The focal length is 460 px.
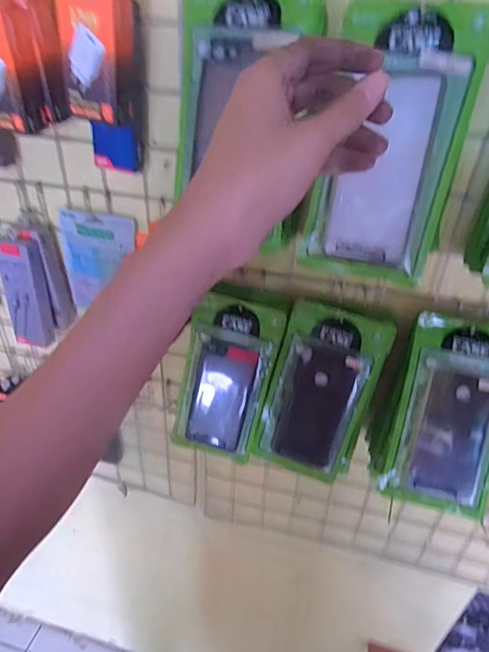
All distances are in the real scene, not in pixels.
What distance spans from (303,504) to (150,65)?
688mm

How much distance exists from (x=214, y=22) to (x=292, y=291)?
0.950ft

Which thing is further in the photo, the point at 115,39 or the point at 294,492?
the point at 294,492

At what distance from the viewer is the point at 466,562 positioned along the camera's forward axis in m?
0.742

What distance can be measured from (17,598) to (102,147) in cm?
138.9

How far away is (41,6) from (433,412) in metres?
0.575

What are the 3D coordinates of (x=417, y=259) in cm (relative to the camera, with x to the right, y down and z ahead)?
(15.2, -5.6, 41.6)

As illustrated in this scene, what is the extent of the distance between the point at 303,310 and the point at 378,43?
25.5 cm

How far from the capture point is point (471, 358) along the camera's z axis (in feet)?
1.620

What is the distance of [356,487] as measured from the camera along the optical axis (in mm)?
728

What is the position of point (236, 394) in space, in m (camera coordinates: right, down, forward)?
(-0.011, 0.089, 0.574)

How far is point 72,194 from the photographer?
2.015ft

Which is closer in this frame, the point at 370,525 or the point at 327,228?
the point at 327,228

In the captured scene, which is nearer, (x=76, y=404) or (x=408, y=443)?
(x=76, y=404)

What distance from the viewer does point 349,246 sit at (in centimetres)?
42.8

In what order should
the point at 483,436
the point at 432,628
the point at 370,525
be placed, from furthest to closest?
the point at 432,628 > the point at 370,525 > the point at 483,436

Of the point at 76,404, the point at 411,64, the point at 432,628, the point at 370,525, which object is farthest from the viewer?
the point at 432,628

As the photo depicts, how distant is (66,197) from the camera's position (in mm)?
622

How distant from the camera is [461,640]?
0.854 metres

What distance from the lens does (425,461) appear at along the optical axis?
0.497 m

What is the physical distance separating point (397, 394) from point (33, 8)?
53.9 cm

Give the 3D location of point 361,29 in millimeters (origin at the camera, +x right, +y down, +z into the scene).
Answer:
(93, -234, 396)

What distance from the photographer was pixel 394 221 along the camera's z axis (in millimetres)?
411
